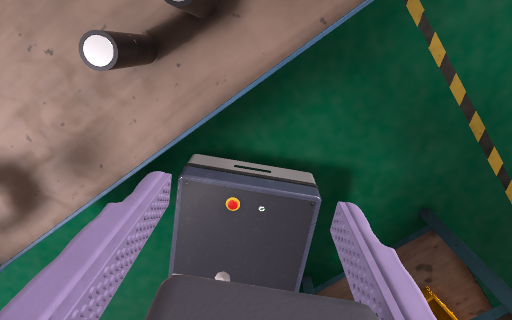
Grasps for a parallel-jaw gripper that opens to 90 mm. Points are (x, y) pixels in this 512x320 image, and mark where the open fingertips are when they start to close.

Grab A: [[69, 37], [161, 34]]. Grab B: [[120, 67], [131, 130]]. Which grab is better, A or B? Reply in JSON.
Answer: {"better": "A", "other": "finger_hits_object"}

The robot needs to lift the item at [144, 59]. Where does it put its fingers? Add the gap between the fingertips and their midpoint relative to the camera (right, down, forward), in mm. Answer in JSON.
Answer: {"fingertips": [[112, 14], [122, 83]], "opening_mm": 46, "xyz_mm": [-99, -78, 242]}

